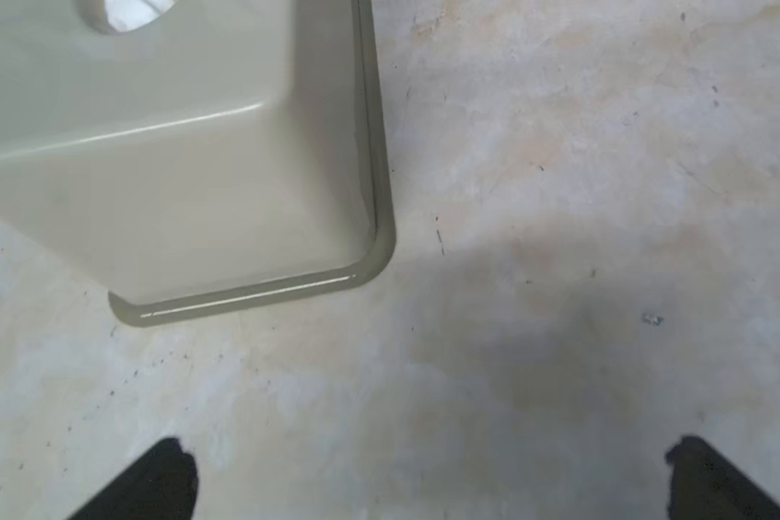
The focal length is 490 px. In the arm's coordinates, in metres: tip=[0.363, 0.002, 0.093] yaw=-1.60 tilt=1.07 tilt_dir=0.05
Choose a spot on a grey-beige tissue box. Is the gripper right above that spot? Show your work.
Grey-beige tissue box: pixel (165, 84)
Where the gripper would land: (450, 508)
Offset right in the picture ≈ -0.073 m
Offset up in the picture ≈ 0.092 m
Picture right, in the arm's axes = (cos(yaw), sin(yaw)) = (cos(-1.60), sin(-1.60)) = (-0.029, -1.000)
Picture up, in the arm's axes = (-sin(yaw), cos(yaw)) = (1.000, -0.029)
Move = offset right × picture right + offset up × picture up = -0.073 × (-0.029, -1.000) + 0.092 × (1.000, -0.029) = (0.094, 0.070) m
New position = tip + move = (0.363, 0.002) + (0.094, 0.070) = (0.457, 0.072) m
Distance to move = √(0.094² + 0.070²) = 0.117 m
Lined up (within 0.02 m)? 0.117 ≥ 0.02, so no
